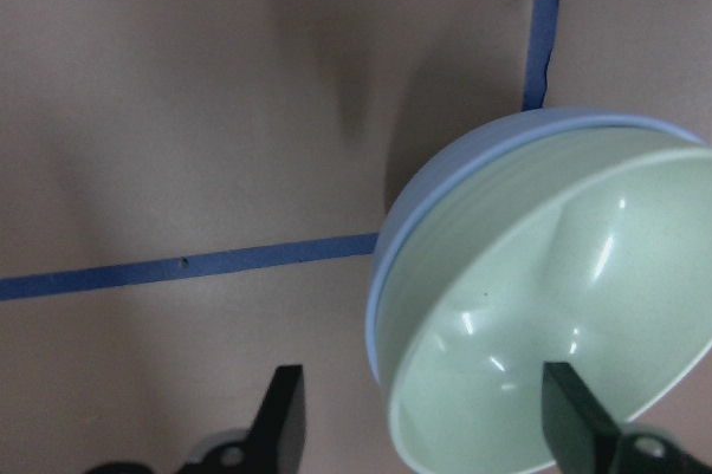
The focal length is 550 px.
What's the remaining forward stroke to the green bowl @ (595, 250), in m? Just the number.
0.066
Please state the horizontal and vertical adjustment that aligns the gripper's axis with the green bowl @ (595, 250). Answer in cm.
right: 7.5, up: 2.6
